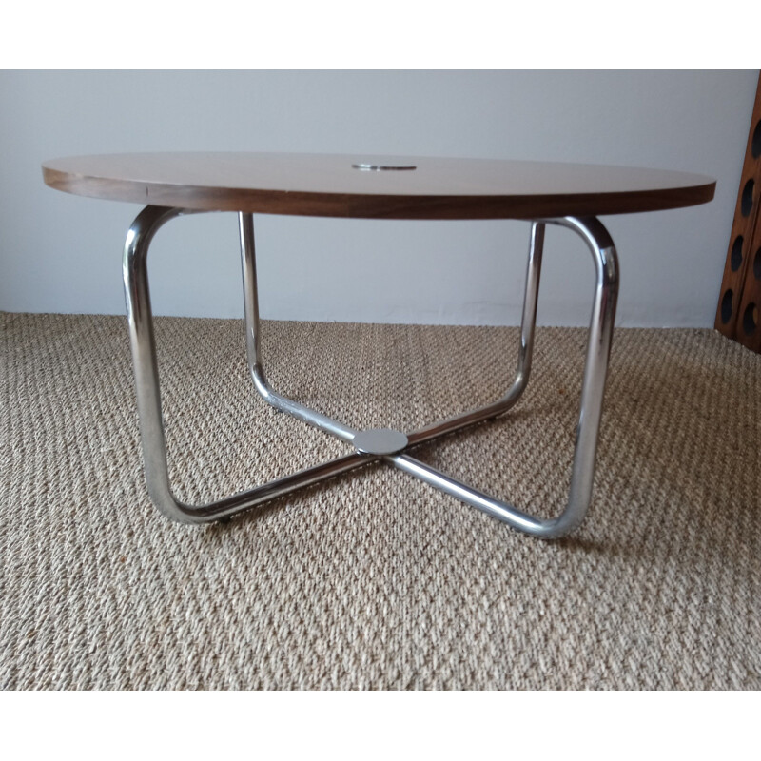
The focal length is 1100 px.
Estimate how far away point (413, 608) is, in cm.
134.8
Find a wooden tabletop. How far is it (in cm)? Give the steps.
Pixel: (371, 186)
Endpoints: (43, 172), (709, 191)
Size in pixels = sqrt((709 - 43)^2 + (191 - 172)^2) = 666 px
Real size ≈ 75.1 cm
Depth = focal length * real size / size in pixels = 1100 * 75.1 / 666 = 124.0 cm
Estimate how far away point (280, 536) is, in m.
1.48
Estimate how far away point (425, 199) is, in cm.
113.9
